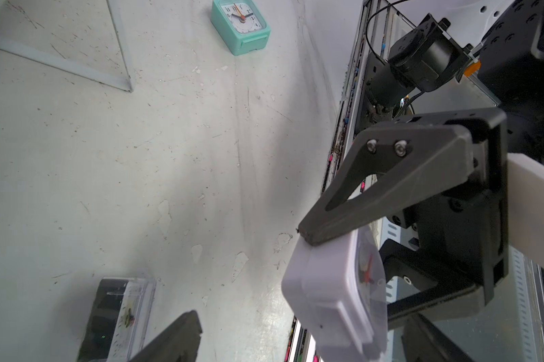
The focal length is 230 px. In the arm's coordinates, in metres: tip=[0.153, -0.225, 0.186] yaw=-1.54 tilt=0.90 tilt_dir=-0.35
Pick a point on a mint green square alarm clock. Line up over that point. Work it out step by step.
Mint green square alarm clock: at (239, 22)
Where the gripper would land: (306, 326)
Gap right in the picture ≈ -0.033 m
Gap up in the picture ≈ 0.338 m
Picture right, in the arm's axes = (cos(yaw), sin(yaw)) = (cos(-1.54), sin(-1.54)) = (0.031, -1.000)
Picture up, in the arm's axes = (-sin(yaw), cos(yaw)) = (1.000, 0.031)
Move = gap right × picture right + gap up × picture up = -0.033 × (0.031, -1.000) + 0.338 × (1.000, 0.031) = (0.337, 0.043) m
Goal = tip + move = (0.153, -0.225) + (0.337, 0.043) = (0.490, -0.182) m
Length of the move = √(0.337² + 0.043²) = 0.340 m
Lined up to begin with (within 0.02 m)? 0.340 ≥ 0.02, so no
